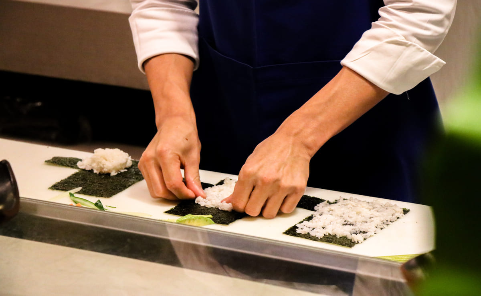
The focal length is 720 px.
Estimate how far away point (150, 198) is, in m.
1.391
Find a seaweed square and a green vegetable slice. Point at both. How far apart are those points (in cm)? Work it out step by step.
Seaweed square: pixel (95, 179), depth ≈ 145.4 cm
Green vegetable slice: pixel (194, 220), depth ≈ 126.6 cm
Gap across the image ≈ 22.1 cm
Depth gap = 145.4 - 126.6 = 18.8 cm
Distance = √(gap across the image² + depth gap²) = √(22.1² + 18.8²) = 29.0 cm
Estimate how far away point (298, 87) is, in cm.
149.7
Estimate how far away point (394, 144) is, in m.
1.521
